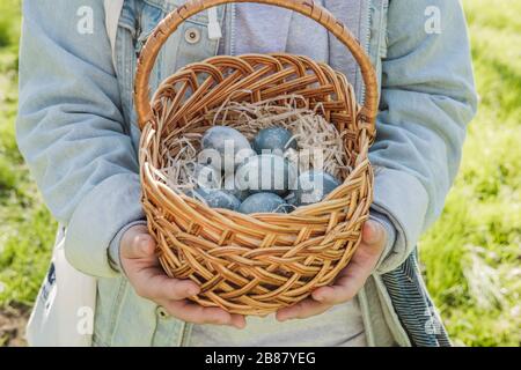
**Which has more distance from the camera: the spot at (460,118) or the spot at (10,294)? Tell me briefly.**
It's the spot at (10,294).

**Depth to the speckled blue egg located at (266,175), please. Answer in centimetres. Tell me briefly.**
Somewhere near 102.1cm.

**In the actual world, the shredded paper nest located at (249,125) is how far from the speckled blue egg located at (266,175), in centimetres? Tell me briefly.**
That's roughly 9.9cm.

